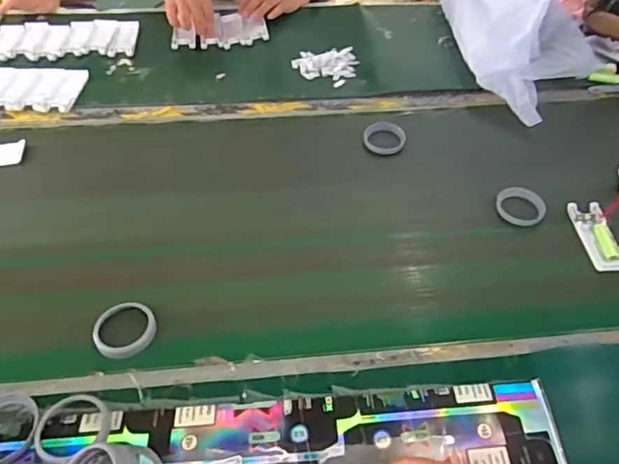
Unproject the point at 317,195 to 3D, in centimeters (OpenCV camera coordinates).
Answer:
(1.3, -5.3, 75.4)

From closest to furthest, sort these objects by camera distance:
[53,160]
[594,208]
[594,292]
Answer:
[594,292], [594,208], [53,160]

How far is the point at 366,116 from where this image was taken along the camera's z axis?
31.62 inches

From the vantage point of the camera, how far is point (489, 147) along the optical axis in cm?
75.0

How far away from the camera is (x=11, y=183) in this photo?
761mm

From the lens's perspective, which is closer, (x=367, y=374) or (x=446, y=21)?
(x=367, y=374)

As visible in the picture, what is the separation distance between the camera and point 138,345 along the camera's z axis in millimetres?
570

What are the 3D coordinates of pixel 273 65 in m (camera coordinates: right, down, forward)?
(-0.059, -0.280, 0.889)

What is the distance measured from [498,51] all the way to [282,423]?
629 mm

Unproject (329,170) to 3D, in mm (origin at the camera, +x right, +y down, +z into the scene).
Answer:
(29, -88, 763)

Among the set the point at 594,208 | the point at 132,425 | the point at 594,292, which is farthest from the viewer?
the point at 594,208

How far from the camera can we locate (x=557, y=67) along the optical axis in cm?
85.6

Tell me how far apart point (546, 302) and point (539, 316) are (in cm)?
2.2

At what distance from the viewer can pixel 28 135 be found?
77.5 cm

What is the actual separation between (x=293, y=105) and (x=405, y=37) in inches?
11.70

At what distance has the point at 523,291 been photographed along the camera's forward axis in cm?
62.3

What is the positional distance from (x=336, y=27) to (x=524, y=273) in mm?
596

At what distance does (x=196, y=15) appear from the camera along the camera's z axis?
904 mm

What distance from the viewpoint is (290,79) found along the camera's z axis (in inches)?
33.99

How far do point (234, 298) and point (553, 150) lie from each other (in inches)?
19.32

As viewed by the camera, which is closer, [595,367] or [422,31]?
[595,367]

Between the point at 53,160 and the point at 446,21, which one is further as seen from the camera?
the point at 446,21

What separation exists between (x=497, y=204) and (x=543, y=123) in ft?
0.581
